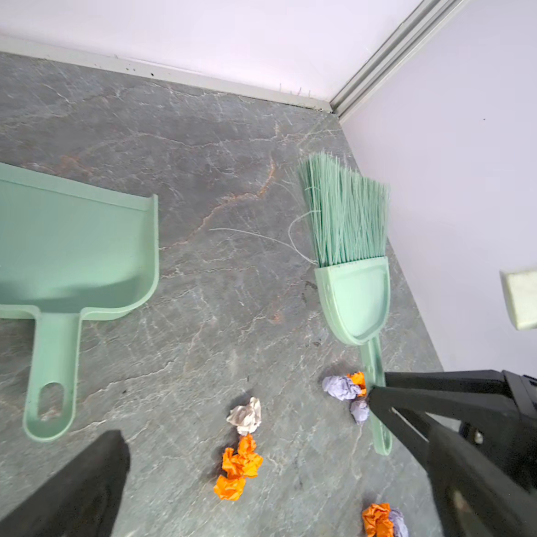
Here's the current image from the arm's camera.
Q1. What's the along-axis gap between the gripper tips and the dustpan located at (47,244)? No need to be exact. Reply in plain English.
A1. The forward offset of the dustpan located at (47,244) from the gripper's fingertips along the gripper's pointing direction is 18 centimeters.

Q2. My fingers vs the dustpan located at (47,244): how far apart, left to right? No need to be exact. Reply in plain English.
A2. For the fingers to line up with the dustpan located at (47,244), the hand should shift 18 centimeters left.

